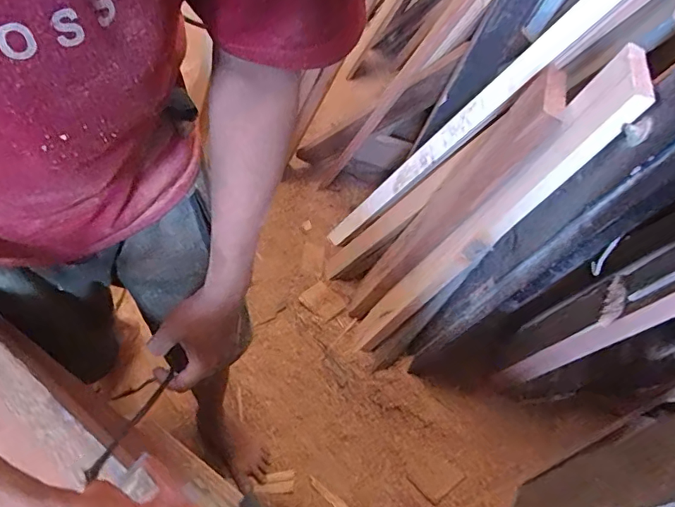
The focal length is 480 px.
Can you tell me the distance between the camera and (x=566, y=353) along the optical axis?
34.54 inches

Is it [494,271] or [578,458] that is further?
[578,458]

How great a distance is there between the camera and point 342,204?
5.371ft

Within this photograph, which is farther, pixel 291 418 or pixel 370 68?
pixel 370 68

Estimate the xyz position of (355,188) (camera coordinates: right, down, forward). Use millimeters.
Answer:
(56, -217, 1645)

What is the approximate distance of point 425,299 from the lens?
1.028 m

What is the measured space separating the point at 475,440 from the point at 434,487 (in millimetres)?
136

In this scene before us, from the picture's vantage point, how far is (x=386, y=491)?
1.081m

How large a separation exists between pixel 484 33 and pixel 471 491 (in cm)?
98.4

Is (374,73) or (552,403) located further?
(374,73)

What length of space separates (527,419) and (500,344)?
0.174 meters

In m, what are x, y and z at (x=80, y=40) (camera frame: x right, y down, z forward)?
(-0.118, -0.097, 0.220)

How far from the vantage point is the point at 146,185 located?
0.502 m

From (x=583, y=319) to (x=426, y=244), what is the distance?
0.331 metres

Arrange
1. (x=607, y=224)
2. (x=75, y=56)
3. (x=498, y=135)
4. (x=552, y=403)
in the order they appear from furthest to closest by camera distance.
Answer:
(x=552, y=403), (x=498, y=135), (x=607, y=224), (x=75, y=56)

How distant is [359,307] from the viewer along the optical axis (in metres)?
1.302

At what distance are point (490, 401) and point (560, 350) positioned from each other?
1.019ft

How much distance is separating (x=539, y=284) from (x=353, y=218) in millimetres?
767

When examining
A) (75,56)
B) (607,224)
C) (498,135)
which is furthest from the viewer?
(498,135)

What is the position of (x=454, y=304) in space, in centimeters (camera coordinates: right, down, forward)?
(22.4, 10.0, 94.4)

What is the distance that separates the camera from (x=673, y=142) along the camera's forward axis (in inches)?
22.16

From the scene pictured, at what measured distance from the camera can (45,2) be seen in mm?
196

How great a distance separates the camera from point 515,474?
3.258 ft
